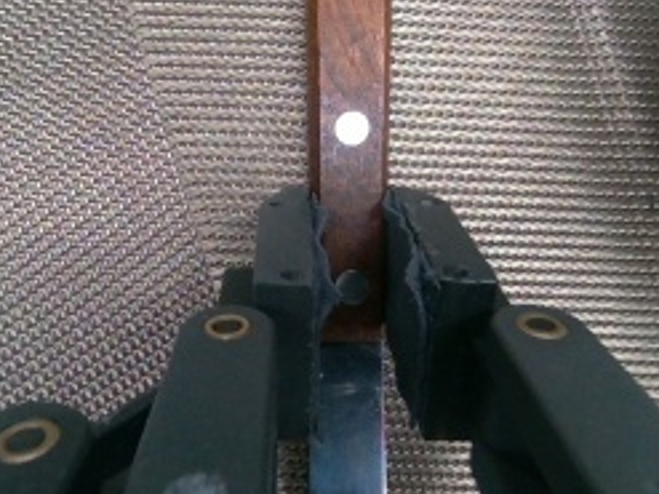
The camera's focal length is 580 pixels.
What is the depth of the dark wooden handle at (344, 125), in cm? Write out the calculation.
Physical size ≈ 1.2 cm
Edges: (310, 125), (385, 125)
Size in pixels = 385 - 310 = 75 px
Depth = focal length * physical size / size in pixels = 580 * 1.2 / 75 = 9.3 cm
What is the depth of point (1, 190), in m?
0.111
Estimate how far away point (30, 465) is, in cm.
5.5
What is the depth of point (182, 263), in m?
0.112
